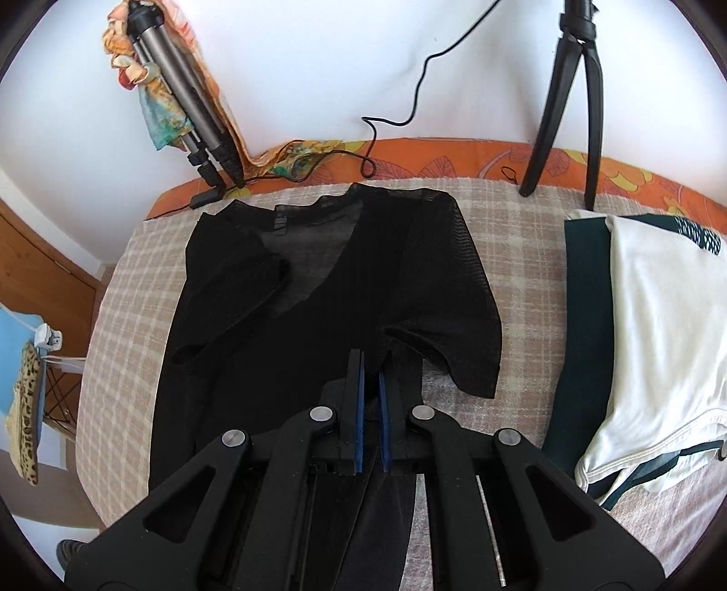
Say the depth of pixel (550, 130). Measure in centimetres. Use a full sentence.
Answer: Relative to the camera, pixel (550, 130) sits at a depth of 16.5 cm.
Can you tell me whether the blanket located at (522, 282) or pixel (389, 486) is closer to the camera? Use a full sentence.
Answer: Of the blanket located at (522, 282) and pixel (389, 486), the camera is closer to pixel (389, 486).
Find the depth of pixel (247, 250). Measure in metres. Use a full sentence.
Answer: From the viewpoint of this photo, pixel (247, 250) is 0.262 m away.
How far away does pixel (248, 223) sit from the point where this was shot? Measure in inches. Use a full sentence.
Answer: Looking through the camera, pixel (248, 223) is about 11.4 in away.
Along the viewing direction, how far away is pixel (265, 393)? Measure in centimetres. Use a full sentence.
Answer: Pixel (265, 393) has a depth from the camera of 19.1 cm.
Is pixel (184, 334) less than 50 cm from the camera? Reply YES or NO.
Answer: YES
